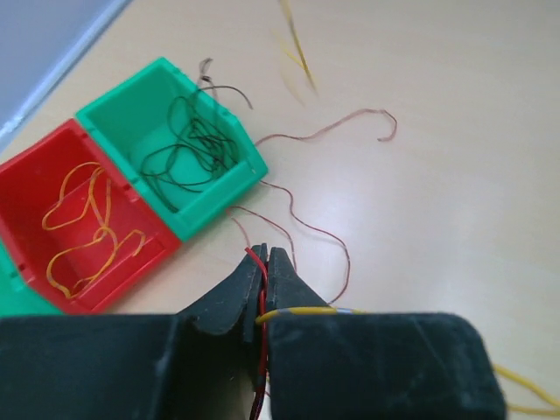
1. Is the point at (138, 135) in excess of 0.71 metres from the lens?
No
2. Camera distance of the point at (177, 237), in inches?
13.7 inches
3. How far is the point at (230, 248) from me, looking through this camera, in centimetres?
37.2 centimetres
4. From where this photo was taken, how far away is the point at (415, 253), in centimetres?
35.0 centimetres
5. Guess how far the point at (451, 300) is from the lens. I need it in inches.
12.9 inches
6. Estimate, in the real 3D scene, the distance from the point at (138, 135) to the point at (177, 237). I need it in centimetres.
16.7 centimetres
